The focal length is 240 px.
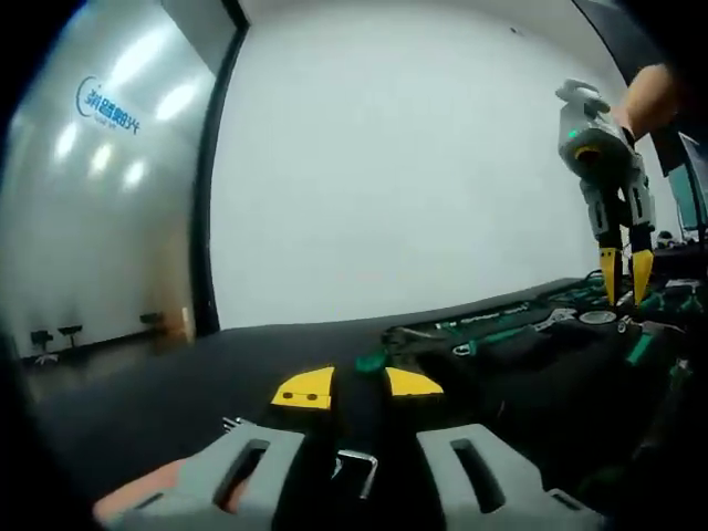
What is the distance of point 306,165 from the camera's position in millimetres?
636

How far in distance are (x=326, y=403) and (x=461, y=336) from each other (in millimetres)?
215

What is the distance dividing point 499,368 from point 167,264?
71.3cm

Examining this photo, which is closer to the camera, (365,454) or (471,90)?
(365,454)

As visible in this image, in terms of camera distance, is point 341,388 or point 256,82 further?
point 256,82

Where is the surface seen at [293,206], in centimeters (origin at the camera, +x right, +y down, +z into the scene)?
(-18.5, -16.7, 63.3)

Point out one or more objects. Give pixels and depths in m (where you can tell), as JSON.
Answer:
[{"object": "toolbox", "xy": [520, 331], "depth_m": 0.210}, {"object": "glass partition", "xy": [100, 187]}, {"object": "white wall", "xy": [397, 166], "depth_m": 0.634}, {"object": "black table", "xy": [133, 387]}]

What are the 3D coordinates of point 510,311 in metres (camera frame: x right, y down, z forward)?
(0.235, 0.071, 0.303)

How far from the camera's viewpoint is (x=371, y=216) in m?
0.631

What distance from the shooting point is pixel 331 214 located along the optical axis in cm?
63.2

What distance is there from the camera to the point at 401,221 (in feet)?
2.068

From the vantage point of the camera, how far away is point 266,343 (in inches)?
16.33

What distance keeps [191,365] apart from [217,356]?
0.056 metres

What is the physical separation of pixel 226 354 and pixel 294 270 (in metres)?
0.326

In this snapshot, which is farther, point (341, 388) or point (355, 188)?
point (355, 188)

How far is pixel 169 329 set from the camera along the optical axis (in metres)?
0.457

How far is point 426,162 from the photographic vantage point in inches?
24.93

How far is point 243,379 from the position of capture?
23.7 cm
